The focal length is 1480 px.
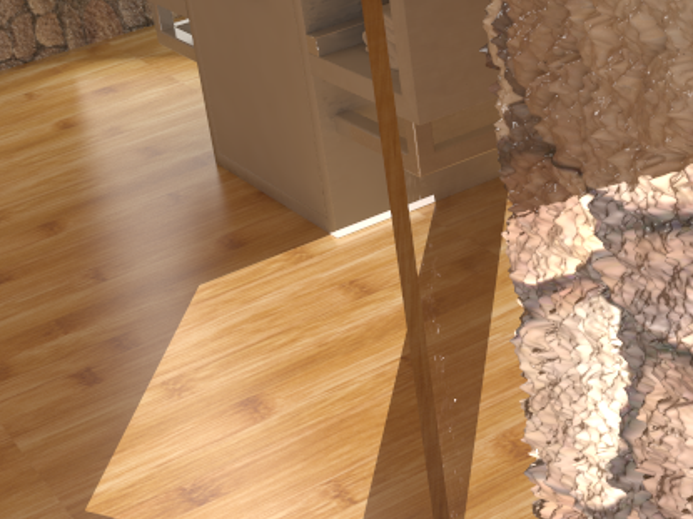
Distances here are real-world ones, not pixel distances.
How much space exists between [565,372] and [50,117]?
9.45 ft

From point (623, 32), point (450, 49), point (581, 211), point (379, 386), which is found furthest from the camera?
point (379, 386)

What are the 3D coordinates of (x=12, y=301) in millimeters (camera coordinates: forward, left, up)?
(2526, 569, -71)

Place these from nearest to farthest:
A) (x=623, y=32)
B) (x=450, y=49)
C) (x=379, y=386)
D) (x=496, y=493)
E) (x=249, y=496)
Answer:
(x=623, y=32) < (x=450, y=49) < (x=496, y=493) < (x=249, y=496) < (x=379, y=386)

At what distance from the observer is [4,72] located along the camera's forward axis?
3674mm

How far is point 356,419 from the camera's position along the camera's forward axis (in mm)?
2052

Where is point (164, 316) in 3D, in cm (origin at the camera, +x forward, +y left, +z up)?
(240, 29, -9)

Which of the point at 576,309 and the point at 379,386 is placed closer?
the point at 576,309

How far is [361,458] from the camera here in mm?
1969

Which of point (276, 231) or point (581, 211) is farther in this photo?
point (276, 231)

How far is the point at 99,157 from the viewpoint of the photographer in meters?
3.07

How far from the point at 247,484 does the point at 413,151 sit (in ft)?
4.53

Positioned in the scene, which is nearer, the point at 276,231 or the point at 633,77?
the point at 633,77

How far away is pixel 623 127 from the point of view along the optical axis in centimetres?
49

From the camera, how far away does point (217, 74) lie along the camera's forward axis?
110 inches

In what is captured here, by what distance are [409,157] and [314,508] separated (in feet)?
4.30

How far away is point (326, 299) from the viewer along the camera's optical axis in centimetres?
238

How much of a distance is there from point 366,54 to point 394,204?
5.73 ft

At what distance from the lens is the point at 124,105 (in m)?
3.34

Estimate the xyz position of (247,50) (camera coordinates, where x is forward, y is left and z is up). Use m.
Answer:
(2.63, 0.18, 0.37)

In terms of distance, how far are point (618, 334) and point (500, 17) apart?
12cm

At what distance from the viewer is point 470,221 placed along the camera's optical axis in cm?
60

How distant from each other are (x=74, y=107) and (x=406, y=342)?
4.71ft
